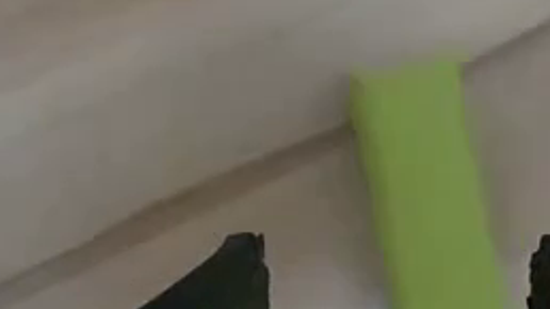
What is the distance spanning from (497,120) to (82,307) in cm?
10.7

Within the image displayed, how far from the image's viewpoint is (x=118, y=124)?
6.36 inches

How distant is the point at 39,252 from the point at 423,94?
0.308 ft

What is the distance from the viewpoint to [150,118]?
16.2cm

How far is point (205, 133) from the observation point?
0.162 metres

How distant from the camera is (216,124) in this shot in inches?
6.38

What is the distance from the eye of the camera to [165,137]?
16.2cm

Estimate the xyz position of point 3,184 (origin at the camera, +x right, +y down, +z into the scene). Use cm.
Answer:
(-6.1, 0.7, 16.2)

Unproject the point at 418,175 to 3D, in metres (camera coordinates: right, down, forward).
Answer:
(0.032, 0.005, 0.150)

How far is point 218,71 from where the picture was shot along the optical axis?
6.36 inches

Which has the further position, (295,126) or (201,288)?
(295,126)

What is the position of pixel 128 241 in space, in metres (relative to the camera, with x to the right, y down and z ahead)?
(-0.033, 0.020, 0.163)

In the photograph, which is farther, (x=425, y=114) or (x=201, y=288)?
(x=425, y=114)

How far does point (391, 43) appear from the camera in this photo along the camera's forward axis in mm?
162

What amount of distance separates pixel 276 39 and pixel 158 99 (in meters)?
0.030

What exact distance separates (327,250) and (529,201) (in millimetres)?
51

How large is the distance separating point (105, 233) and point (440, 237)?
7.6cm

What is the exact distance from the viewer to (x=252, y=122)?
0.533 feet

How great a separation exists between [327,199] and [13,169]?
72 millimetres

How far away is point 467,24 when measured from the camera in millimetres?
163
